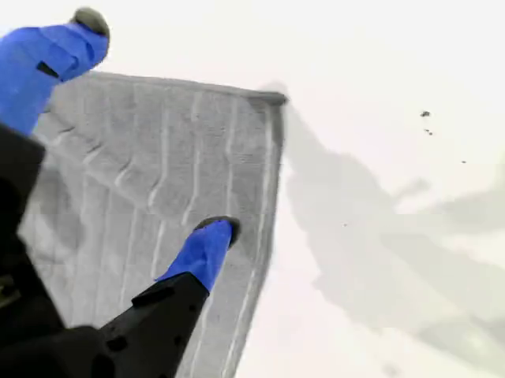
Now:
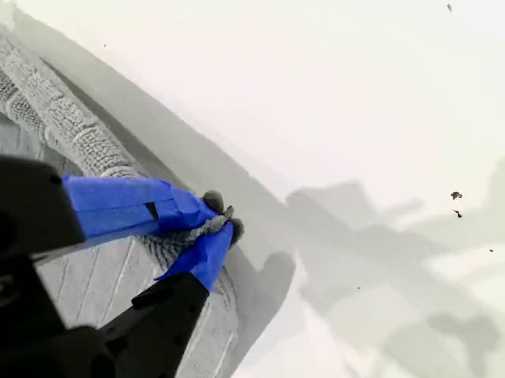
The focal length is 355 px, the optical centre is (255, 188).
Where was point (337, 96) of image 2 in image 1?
[312, 37]
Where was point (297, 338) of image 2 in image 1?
[305, 287]
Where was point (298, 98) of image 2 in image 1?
[277, 46]
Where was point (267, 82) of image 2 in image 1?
[247, 36]
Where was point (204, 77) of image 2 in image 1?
[190, 43]
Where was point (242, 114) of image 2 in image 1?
[228, 72]
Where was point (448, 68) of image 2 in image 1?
out of view
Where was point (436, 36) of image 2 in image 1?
out of view
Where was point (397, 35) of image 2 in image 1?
out of view
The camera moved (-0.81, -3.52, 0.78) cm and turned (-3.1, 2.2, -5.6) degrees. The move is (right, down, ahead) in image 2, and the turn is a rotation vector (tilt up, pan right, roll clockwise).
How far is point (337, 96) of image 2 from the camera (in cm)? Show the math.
Same point in image 1: (312, 37)
Lens distortion: small
Corrected for the turn = (312, 37) rotated by (3.1, -2.2, 5.6) degrees = (315, 21)
Parallax in y = 21 - 96 = -75 px
Pixels from centre = 21 - 188 = -167 px
Depth = (focal length * move down - pixels from centre * move ahead) / parallax = (355 * (-3.52) - (-167) * 0.78) / (-75) = (-1249.6 - (-130.26)) / (-75) = -1119.34 / (-75) = 14.9 cm
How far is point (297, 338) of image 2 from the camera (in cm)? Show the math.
Same point in image 1: (305, 287)
Lens distortion: small
Corrected for the turn = (305, 287) rotated by (3.1, -2.2, 5.6) degrees = (282, 270)
Parallax in y = 270 - 338 = -68 px
Pixels from centre = 270 - 188 = 82 px
Depth = (focal length * move down - pixels from centre * move ahead) / parallax = (355 * (-3.52) - 82 * 0.78) / (-68) = (-1249.6 - 63.96) / (-68) = -1313.56 / (-68) = 19.3 cm
